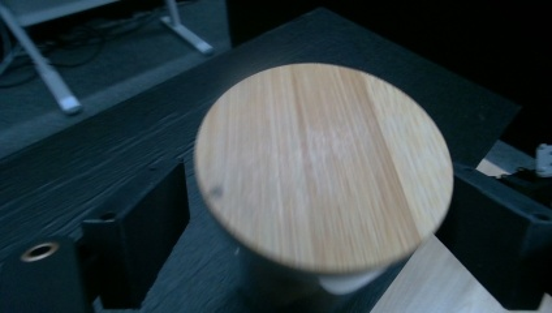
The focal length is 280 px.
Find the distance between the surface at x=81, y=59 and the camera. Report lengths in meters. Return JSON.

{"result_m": 1.85}

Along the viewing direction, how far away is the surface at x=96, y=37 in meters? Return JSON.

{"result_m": 2.01}

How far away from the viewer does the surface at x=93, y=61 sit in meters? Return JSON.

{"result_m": 1.83}

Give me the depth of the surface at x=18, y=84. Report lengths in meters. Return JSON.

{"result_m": 1.69}

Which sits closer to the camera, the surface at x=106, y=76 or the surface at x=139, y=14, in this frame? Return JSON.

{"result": "surface at x=106, y=76"}

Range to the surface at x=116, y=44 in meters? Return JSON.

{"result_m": 1.96}

